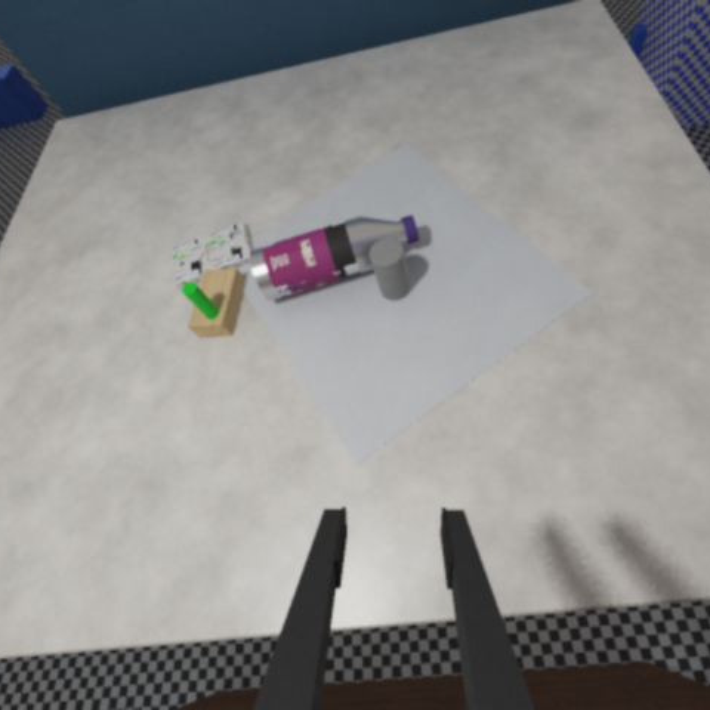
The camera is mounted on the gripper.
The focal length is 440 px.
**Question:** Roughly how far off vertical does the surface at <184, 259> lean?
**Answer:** approx. 89°

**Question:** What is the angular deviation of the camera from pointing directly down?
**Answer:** approx. 31°

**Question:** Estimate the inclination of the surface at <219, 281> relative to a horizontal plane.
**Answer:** approx. 0°

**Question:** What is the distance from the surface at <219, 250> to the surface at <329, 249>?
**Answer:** approx. 7 inches

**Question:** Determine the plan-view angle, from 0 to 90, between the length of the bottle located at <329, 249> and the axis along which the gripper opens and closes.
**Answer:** approx. 14°

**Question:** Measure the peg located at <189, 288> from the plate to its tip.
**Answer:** approx. 2 inches

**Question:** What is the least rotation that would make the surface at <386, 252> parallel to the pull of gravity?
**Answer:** approx. 90°

